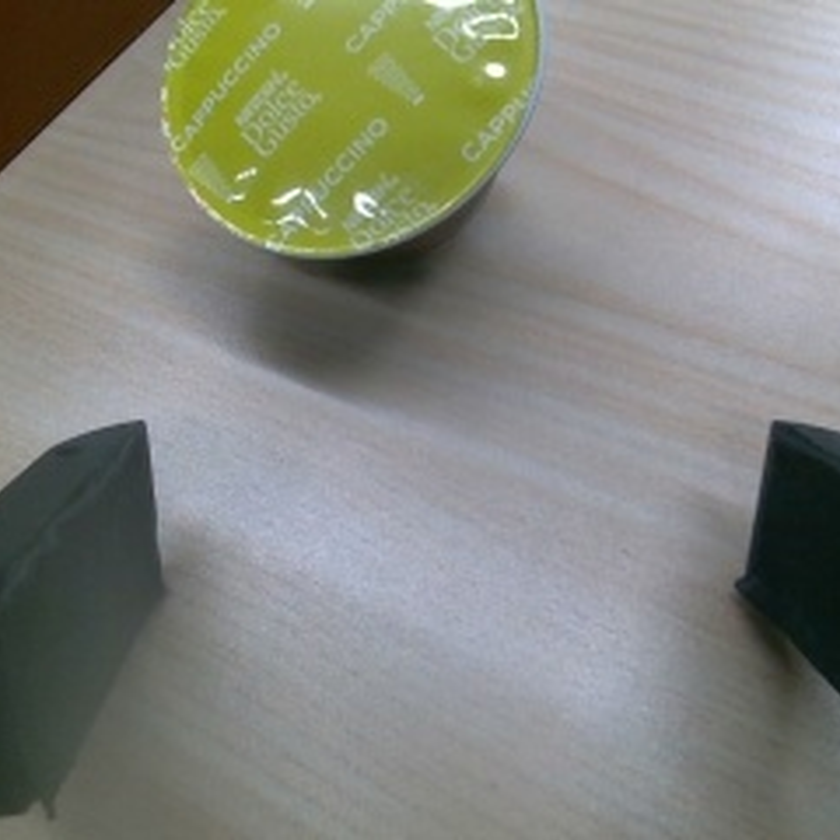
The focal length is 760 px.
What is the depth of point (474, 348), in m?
0.119
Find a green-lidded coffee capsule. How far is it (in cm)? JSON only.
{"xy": [348, 103], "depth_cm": 9.7}
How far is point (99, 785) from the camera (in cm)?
9.0
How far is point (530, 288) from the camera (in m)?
0.125
